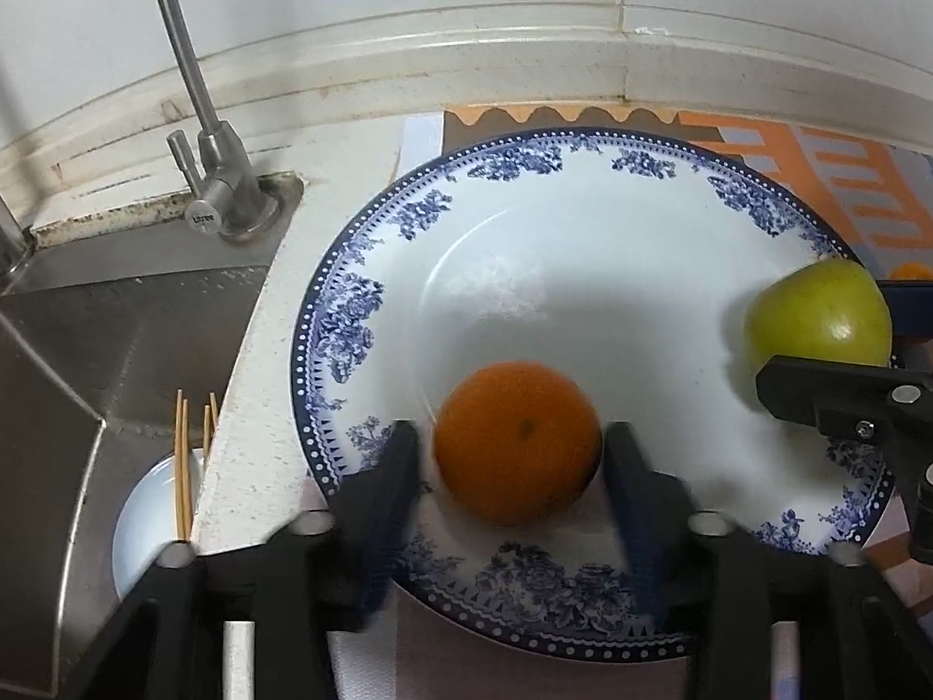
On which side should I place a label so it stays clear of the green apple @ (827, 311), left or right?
left
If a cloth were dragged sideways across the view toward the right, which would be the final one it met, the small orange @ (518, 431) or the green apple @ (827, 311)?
the green apple
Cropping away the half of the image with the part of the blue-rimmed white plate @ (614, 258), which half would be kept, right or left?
left
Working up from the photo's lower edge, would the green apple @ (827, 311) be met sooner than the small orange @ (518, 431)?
no
